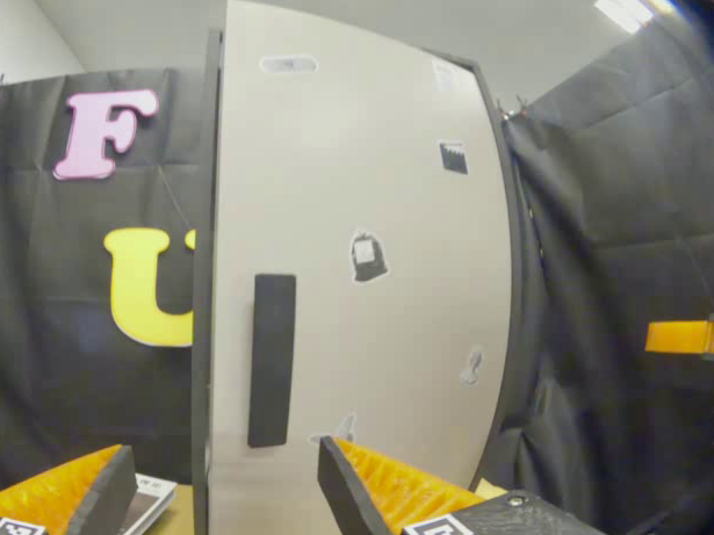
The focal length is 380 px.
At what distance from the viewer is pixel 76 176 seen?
70.0 cm

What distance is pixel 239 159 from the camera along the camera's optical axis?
325 millimetres

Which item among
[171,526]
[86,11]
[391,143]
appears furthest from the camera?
[86,11]

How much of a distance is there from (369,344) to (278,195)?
188 mm

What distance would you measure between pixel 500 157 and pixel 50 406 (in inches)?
41.90

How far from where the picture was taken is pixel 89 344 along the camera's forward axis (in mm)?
640

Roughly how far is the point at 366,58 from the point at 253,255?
315 millimetres

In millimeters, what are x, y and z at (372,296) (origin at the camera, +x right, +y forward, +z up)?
(16, 372, -32)

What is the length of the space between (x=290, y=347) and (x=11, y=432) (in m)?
0.858

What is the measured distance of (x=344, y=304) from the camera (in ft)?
1.173

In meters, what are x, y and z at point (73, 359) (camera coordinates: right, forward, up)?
(-0.612, 0.622, -0.241)

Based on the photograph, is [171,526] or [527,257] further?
[527,257]

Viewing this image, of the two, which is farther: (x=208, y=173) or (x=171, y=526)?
(x=171, y=526)

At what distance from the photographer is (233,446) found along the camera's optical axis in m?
0.307

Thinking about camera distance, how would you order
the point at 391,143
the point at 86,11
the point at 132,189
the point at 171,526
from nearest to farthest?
1. the point at 391,143
2. the point at 171,526
3. the point at 132,189
4. the point at 86,11

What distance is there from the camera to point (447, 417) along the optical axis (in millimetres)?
421

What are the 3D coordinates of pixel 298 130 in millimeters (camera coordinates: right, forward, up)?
(-50, 351, 158)

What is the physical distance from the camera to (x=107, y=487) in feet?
0.274

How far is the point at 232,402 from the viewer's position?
12.18 inches

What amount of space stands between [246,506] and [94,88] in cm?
117.5

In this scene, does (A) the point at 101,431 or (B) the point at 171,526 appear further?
(A) the point at 101,431

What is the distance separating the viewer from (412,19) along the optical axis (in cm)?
188.1

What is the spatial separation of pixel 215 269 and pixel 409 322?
209 mm
